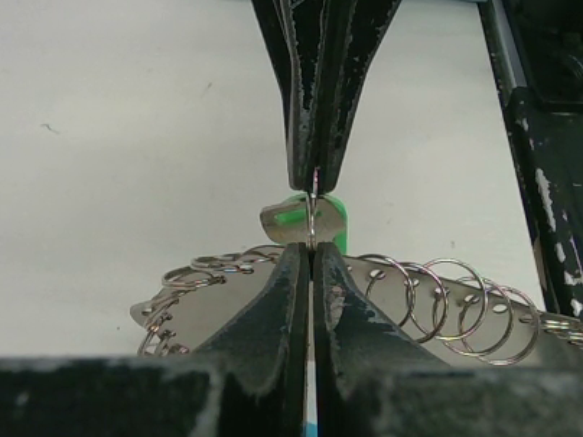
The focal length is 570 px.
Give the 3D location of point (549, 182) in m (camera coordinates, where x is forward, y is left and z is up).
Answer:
(0.333, -0.156, 0.022)

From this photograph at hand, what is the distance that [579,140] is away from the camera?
0.35 meters

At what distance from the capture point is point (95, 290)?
1.009 feet

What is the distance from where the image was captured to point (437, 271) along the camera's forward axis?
303 mm

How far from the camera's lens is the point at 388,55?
41.6 cm

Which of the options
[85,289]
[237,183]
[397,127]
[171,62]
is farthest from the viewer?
[171,62]

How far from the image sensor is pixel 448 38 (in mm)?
426

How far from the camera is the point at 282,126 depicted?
1.232 feet

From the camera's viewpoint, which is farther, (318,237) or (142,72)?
(142,72)

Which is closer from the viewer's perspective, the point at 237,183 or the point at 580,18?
the point at 237,183

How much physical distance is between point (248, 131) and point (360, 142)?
0.07 metres

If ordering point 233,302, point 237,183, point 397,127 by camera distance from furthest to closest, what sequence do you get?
point 397,127 → point 237,183 → point 233,302

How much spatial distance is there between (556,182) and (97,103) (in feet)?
1.02

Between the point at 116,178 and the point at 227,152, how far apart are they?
0.07m

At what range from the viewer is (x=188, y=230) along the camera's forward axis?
0.33m

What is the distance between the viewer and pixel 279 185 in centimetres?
34.5

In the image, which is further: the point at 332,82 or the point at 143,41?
the point at 143,41

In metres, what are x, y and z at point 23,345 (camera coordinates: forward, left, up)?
(0.291, 0.133, -0.063)

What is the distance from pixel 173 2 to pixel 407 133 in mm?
243

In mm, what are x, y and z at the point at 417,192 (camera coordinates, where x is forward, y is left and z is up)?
(337, -76, 16)

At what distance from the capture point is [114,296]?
1.001 ft

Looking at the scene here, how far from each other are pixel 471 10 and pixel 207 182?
0.882ft

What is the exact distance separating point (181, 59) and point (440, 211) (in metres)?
0.23
